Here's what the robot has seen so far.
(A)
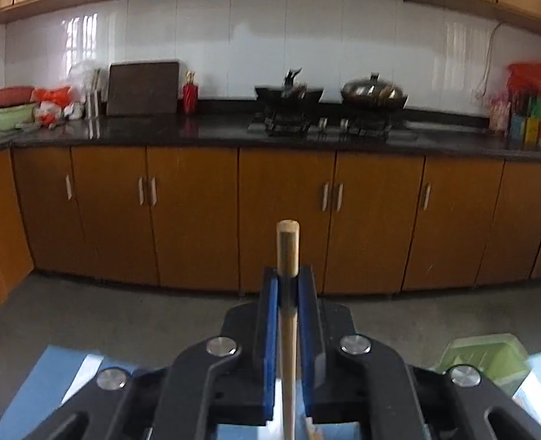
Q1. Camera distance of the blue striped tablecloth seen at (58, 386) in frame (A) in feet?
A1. approx. 1.3 feet

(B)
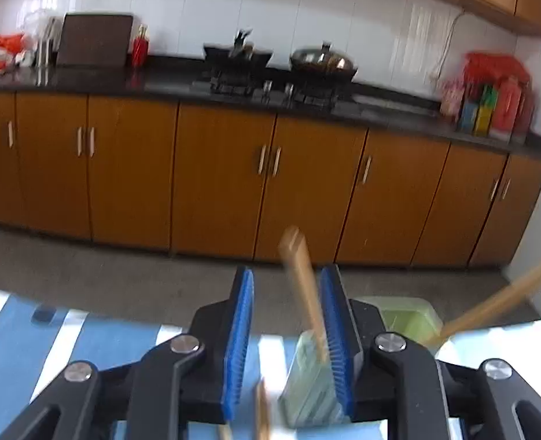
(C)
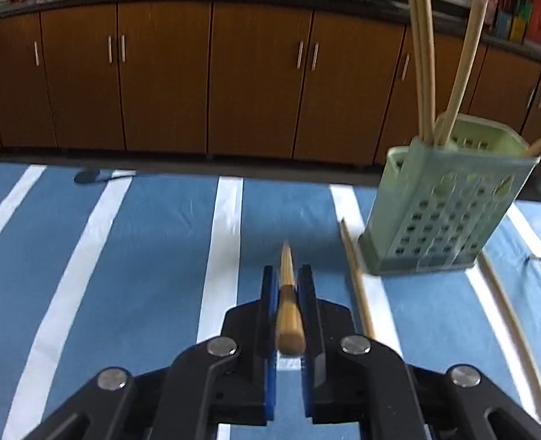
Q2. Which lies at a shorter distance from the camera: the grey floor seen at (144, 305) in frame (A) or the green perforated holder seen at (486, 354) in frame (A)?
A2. the green perforated holder

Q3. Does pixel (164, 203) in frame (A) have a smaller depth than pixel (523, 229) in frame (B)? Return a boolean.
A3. true

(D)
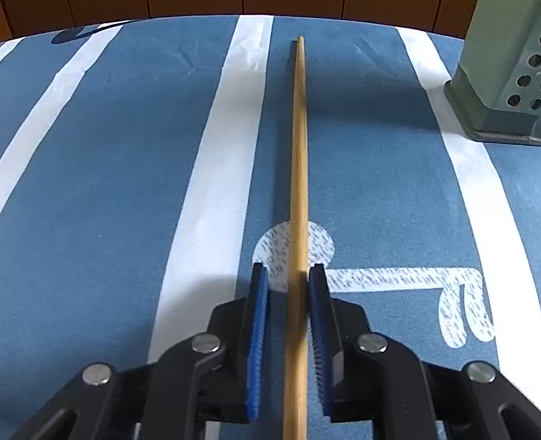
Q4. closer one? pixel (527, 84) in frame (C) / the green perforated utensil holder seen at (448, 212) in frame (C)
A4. the green perforated utensil holder seen at (448, 212) in frame (C)

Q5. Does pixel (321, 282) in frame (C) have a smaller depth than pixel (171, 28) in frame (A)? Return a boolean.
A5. true

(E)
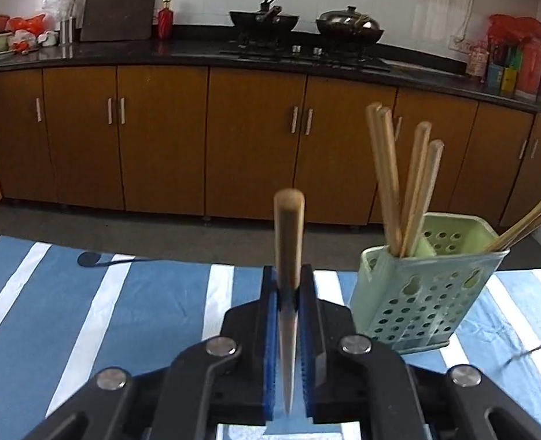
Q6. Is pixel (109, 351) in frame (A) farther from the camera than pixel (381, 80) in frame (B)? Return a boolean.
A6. false

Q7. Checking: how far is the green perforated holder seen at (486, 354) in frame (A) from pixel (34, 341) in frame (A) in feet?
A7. approx. 5.2 feet

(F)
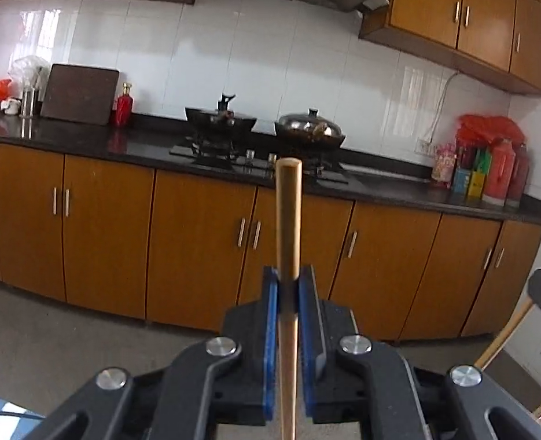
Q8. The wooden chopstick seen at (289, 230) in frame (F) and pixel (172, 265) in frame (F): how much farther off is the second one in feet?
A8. approx. 4.2 feet

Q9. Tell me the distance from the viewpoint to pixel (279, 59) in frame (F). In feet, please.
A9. approx. 5.6 feet

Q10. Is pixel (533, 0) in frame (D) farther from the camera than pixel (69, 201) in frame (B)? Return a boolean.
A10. false

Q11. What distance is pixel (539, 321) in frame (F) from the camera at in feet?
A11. approx. 4.8 feet

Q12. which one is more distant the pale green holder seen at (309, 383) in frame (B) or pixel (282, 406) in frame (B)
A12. pixel (282, 406) in frame (B)

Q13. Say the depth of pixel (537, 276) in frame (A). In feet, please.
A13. approx. 5.2 feet

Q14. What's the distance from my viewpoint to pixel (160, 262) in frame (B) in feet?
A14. approx. 5.2 feet

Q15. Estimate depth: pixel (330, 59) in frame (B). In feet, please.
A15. approx. 4.7 feet

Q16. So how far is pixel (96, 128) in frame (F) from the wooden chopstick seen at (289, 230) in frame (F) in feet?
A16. approx. 5.8 feet

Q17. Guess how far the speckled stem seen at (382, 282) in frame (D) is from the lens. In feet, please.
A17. approx. 0.4 feet

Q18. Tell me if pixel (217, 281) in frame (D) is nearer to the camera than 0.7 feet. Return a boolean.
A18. true

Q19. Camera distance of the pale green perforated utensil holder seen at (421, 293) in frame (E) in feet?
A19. approx. 1.0 feet

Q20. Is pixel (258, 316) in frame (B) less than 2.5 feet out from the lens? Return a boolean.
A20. false

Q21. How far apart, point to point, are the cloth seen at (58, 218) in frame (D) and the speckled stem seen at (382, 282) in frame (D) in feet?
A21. approx. 0.5 feet

